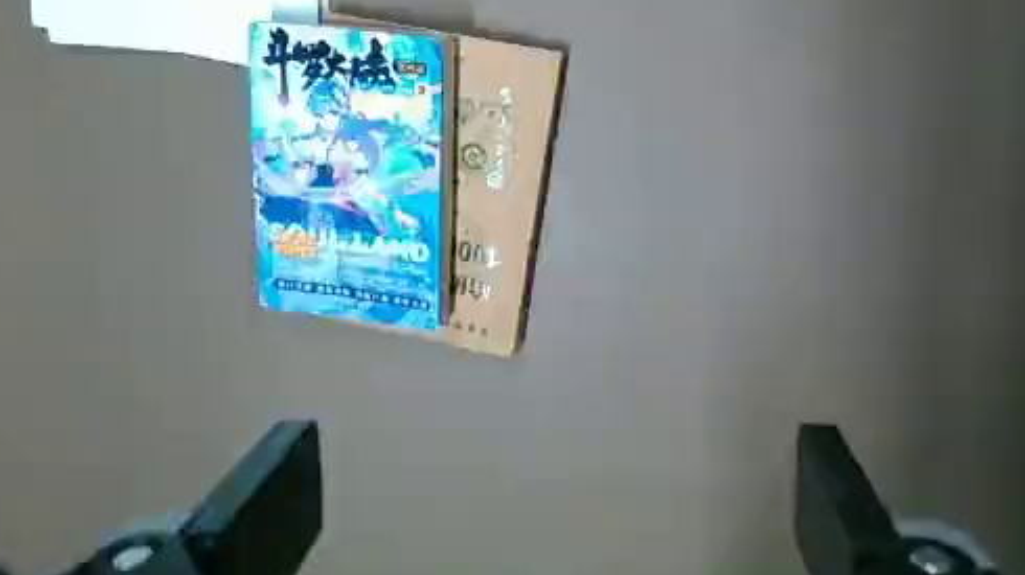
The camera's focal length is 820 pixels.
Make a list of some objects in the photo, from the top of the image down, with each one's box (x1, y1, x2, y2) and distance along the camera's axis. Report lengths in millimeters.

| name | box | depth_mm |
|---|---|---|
| blue comic book | [249, 23, 454, 332] | 558 |
| brown book | [437, 36, 563, 358] | 565 |

